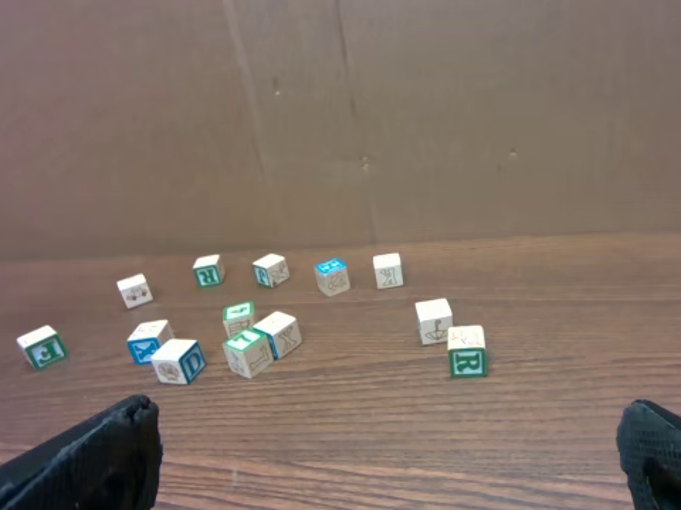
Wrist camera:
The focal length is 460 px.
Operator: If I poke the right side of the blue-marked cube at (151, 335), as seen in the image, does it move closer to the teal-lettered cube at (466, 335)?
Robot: no
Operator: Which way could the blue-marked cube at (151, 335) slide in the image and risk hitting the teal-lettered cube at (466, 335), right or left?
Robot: right
